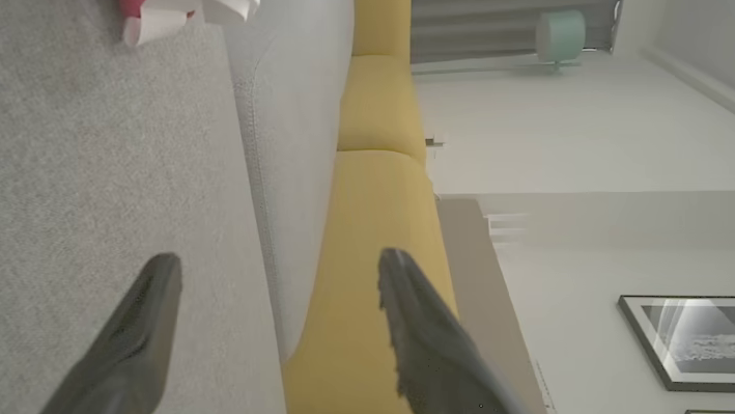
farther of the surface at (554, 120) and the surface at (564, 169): the surface at (554, 120)
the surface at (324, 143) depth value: 3.7 feet
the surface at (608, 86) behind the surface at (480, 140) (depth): 2.2 feet
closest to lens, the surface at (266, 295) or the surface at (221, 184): the surface at (221, 184)
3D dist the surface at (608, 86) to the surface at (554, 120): 2.3 feet
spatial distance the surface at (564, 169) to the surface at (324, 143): 5.1 feet
